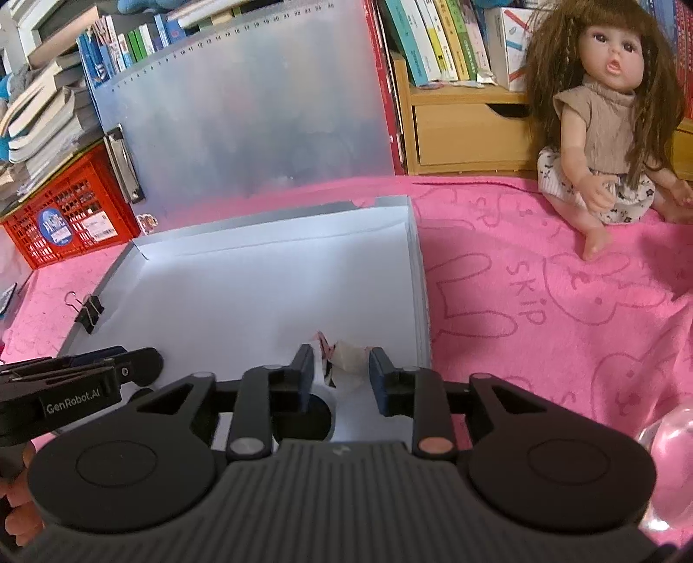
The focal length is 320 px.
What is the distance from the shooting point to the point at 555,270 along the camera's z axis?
0.206m

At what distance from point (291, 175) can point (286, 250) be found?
0.109 m

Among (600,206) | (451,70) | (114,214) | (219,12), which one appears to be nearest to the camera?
(600,206)

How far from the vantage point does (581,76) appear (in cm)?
18.9

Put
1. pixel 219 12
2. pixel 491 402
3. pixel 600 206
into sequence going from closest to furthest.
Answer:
pixel 491 402 → pixel 600 206 → pixel 219 12

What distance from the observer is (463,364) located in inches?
6.95

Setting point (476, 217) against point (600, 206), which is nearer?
point (600, 206)

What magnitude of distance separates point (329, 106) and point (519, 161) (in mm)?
214

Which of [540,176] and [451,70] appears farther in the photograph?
[451,70]

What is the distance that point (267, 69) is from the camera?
0.867 ft

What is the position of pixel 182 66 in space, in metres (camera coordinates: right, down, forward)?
(-0.168, -0.220, 0.253)

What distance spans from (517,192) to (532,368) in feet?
0.623

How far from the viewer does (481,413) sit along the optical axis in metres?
0.070

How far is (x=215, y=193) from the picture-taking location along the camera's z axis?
13.64 inches

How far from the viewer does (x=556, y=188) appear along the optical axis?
226mm

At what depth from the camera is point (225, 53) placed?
251 millimetres

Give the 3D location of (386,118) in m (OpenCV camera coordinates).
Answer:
(0.042, -0.155, 0.289)

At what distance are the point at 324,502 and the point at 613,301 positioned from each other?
241mm

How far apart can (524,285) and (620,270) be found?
0.096 m

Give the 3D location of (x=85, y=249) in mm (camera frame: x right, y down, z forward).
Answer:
(-427, -45, 408)

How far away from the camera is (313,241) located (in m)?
0.275

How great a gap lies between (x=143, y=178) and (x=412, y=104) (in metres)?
0.316
